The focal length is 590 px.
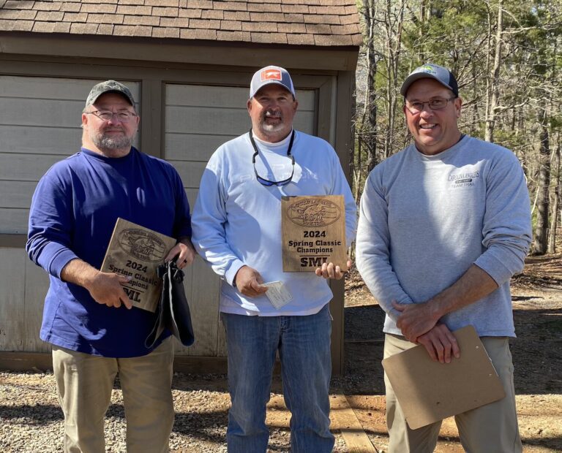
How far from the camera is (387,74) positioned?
46.5ft

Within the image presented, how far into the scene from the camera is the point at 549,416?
4625 mm

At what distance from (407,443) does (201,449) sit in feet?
5.83

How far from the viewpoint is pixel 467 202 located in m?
2.45

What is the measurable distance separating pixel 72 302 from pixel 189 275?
97.4 inches

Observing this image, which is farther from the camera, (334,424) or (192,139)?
(192,139)

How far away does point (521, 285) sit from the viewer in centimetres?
1198

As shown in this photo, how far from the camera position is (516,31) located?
11984 millimetres

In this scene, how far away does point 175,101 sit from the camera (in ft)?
16.7

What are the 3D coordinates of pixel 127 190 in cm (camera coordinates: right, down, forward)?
(-70, -17, 271)

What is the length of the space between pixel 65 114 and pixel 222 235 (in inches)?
115

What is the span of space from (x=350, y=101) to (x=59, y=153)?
2.54 metres

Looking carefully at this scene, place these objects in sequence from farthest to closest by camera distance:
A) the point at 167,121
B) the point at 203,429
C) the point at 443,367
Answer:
the point at 167,121, the point at 203,429, the point at 443,367

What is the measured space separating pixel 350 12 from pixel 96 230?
3320mm

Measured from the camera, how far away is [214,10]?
16.4 ft

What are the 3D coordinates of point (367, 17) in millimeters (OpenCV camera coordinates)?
(1914, -4627, 13031)

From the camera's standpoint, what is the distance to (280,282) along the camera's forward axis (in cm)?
272

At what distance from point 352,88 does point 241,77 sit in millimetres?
956

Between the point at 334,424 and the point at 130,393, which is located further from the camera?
the point at 334,424

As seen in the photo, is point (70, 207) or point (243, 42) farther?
point (243, 42)

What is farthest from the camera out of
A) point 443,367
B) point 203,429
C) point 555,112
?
point 555,112

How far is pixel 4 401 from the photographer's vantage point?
4.54 m

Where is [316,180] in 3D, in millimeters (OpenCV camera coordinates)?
(170, -219, 2832)
